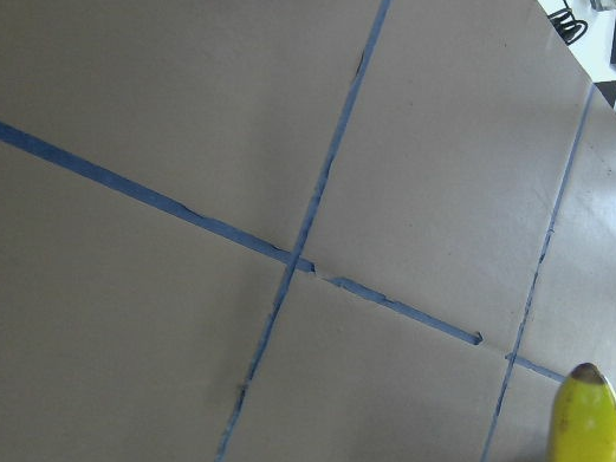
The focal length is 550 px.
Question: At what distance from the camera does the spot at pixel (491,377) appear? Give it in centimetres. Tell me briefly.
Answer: It's about 67.0 centimetres away.

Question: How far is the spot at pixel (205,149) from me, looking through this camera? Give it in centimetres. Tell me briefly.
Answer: It's roughly 39.3 centimetres from the lens.

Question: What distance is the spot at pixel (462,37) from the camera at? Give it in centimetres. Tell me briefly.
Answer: 56.9 centimetres, roughly.

